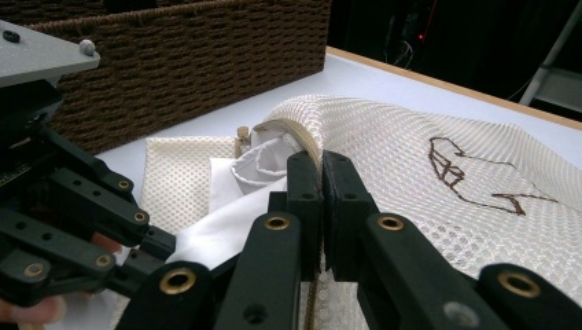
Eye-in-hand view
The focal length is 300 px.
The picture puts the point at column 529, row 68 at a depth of 1.319 m.
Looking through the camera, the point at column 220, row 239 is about 0.139 m away.
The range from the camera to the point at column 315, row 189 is 0.085 m.
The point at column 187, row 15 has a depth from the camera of 0.295 m.
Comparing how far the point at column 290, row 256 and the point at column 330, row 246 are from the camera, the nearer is the point at column 290, row 256.
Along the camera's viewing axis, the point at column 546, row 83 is 1.295 m out.
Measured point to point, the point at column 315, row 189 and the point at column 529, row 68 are 1.682 m apart.
